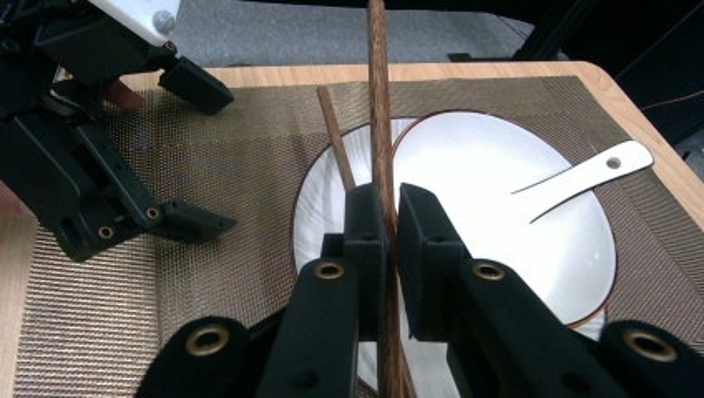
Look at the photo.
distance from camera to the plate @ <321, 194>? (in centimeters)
The plate @ <321, 194> sits about 20.8 cm away.

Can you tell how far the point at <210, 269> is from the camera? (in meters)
0.194 m from the camera.

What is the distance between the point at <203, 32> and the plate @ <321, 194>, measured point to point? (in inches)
About 41.9 in.

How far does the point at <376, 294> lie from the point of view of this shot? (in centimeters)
Maybe 7.8 cm.

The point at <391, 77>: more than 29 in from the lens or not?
No

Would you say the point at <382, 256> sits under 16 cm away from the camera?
Yes

